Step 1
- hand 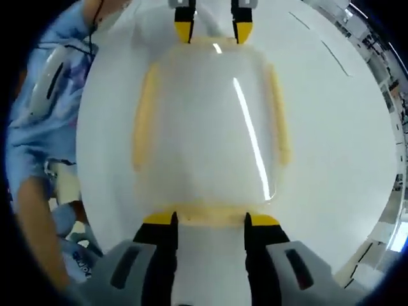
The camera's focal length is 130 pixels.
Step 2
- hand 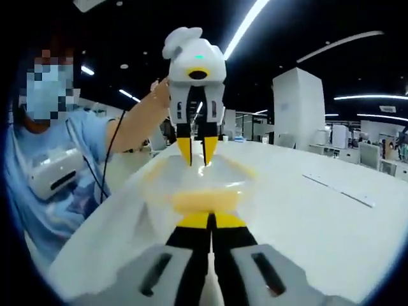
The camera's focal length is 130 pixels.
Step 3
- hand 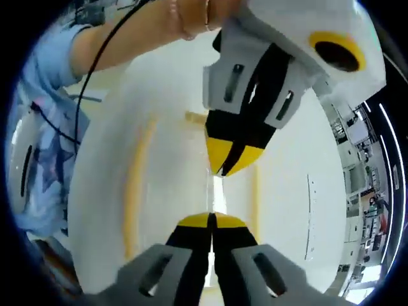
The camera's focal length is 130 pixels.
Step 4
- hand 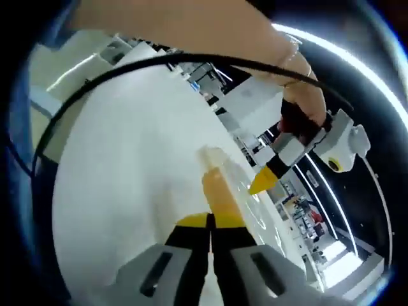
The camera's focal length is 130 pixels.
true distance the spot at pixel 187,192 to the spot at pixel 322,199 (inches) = 232.6
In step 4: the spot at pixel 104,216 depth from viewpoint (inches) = 2.8
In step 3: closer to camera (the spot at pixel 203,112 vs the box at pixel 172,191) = box at pixel 172,191
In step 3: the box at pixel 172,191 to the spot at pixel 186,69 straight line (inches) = 11.7
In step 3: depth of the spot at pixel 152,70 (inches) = 10.1
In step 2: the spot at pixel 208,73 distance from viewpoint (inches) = 5.9
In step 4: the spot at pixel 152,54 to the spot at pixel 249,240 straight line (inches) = 46.2
